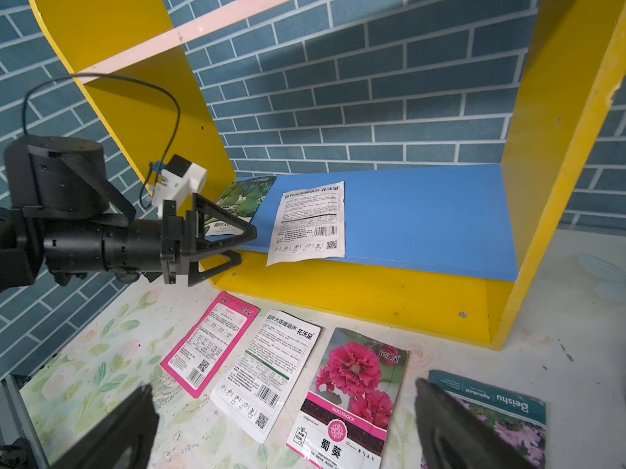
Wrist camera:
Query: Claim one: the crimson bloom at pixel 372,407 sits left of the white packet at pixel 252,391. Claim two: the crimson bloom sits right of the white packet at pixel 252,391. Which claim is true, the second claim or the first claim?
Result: the second claim
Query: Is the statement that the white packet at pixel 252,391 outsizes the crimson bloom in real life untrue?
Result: no
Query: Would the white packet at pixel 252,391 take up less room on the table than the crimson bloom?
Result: no
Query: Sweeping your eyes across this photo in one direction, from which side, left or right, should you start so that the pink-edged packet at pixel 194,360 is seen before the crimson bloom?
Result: left
